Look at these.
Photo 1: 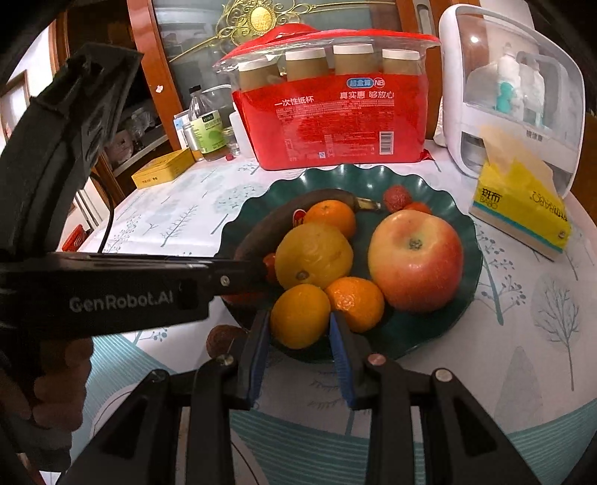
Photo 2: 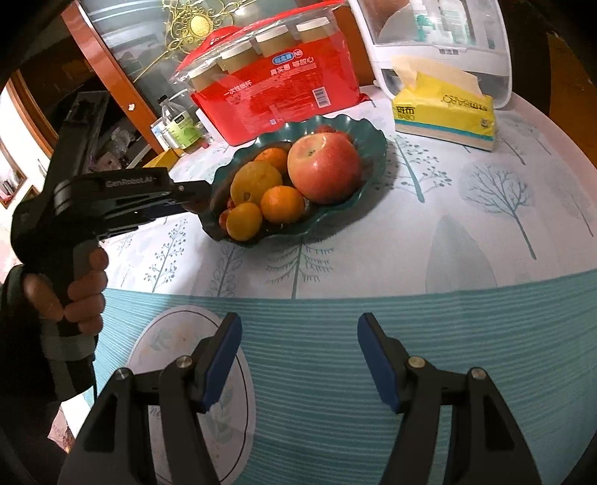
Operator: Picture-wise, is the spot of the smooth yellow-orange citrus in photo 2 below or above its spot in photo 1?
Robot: above
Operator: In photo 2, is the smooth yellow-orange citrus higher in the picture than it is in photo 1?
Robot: yes
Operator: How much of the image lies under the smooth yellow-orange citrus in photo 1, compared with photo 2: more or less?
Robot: less
